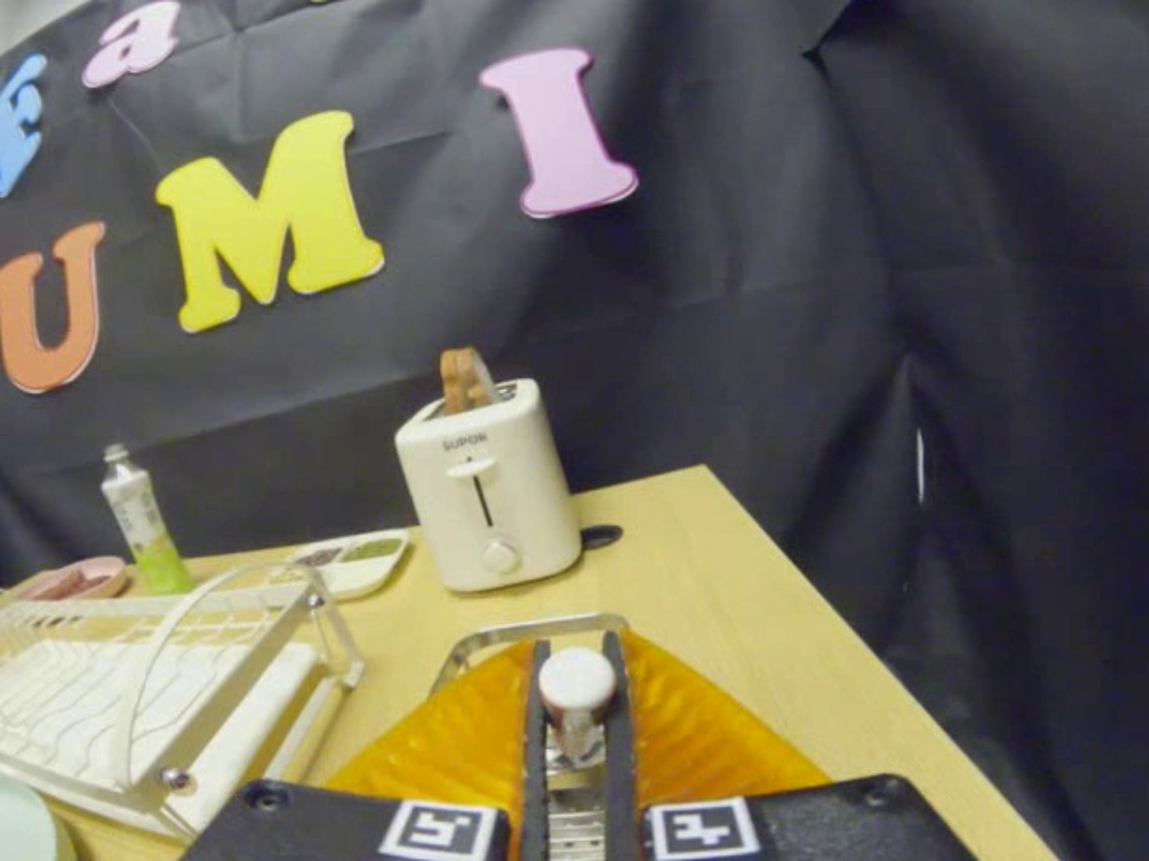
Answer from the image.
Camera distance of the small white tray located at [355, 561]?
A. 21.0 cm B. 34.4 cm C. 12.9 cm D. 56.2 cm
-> D. 56.2 cm
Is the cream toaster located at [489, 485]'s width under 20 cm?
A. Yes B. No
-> A. Yes
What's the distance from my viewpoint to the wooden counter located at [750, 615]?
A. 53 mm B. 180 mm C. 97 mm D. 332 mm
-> D. 332 mm
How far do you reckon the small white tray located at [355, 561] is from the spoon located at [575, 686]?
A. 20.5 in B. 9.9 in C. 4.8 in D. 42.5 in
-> A. 20.5 in
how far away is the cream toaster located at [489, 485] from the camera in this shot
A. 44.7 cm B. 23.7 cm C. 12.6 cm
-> A. 44.7 cm
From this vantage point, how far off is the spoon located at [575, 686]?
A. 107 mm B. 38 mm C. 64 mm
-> A. 107 mm
